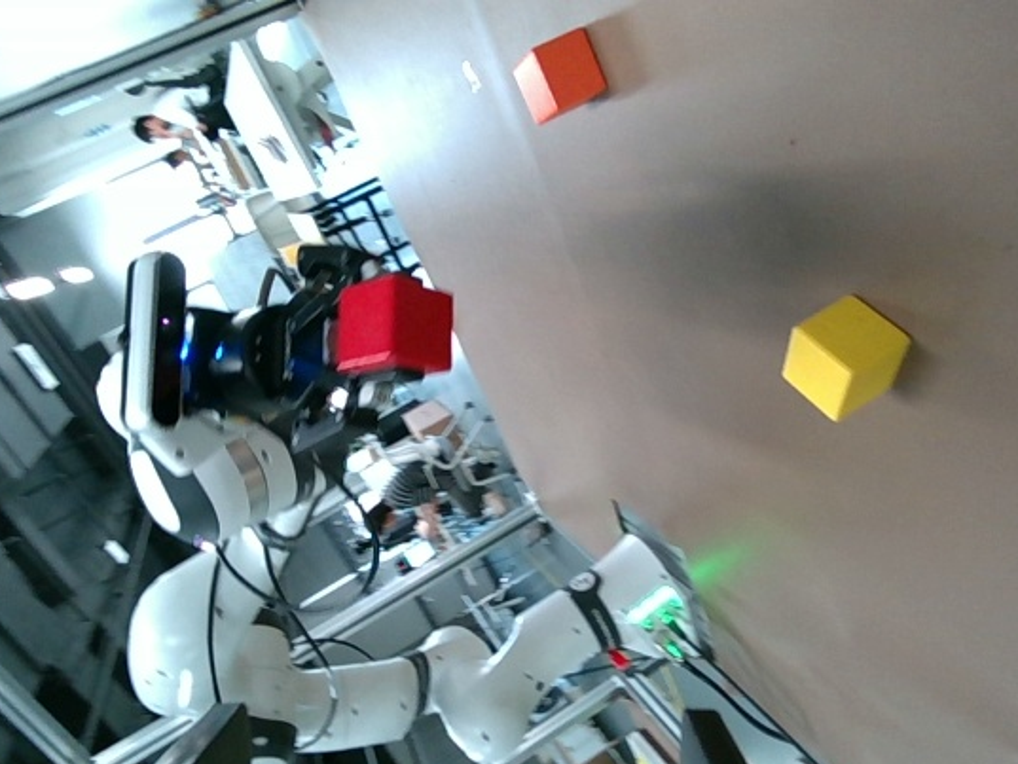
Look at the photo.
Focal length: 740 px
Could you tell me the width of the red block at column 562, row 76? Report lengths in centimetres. About 6.5 cm
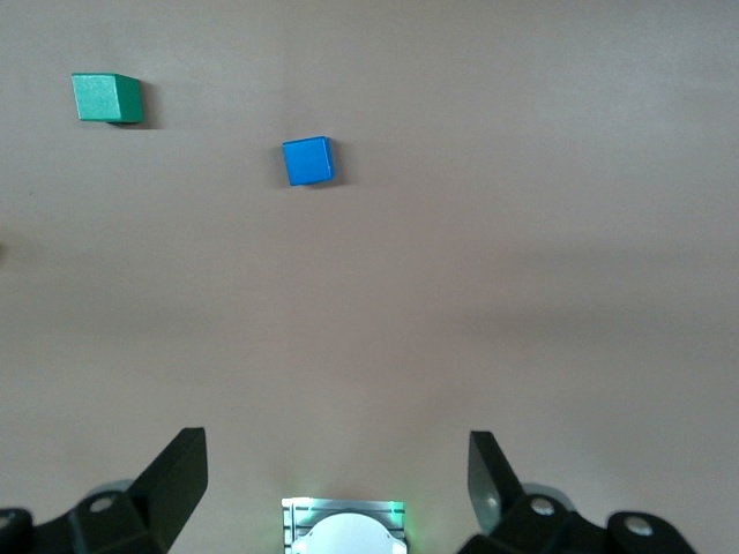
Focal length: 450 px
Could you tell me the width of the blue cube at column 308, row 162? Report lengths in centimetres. About 5.3 cm
